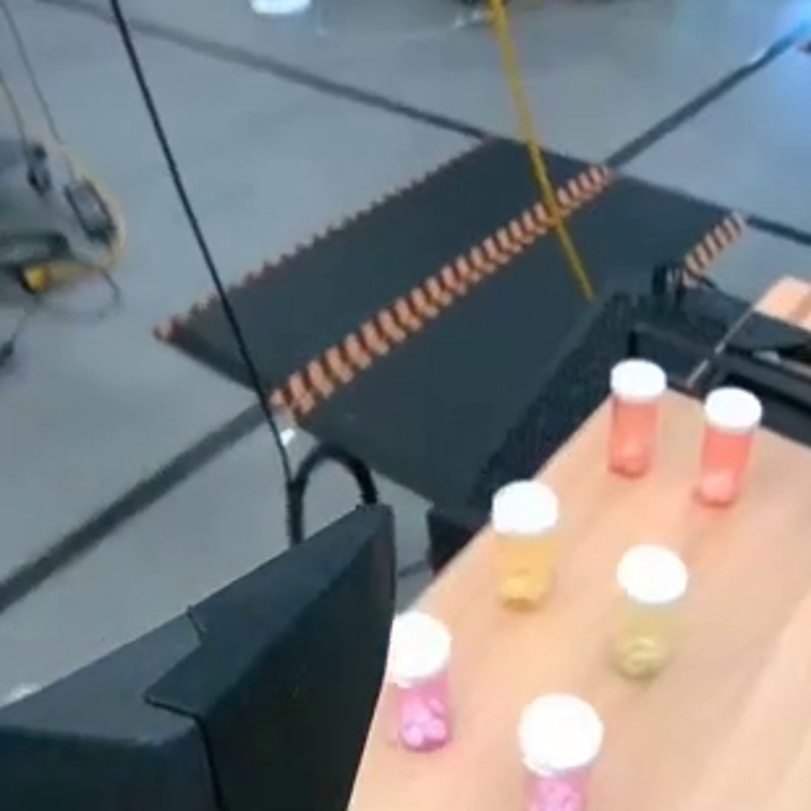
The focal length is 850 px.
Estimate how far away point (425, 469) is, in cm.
182.3
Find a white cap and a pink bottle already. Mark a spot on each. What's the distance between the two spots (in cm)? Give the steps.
White cap: pixel (561, 728), depth ≈ 28.1 cm
Pink bottle already: pixel (422, 644), depth ≈ 30.3 cm
Offset in the image plane ≈ 5.3 cm
Depth offset = 30.3 − 28.1 = 2.2 cm
Distance = √(offset in the image plane² + depth offset²) = √(5.3² + 2.2²) = 5.7 cm
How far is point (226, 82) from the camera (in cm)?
346.1
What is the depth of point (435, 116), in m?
3.203
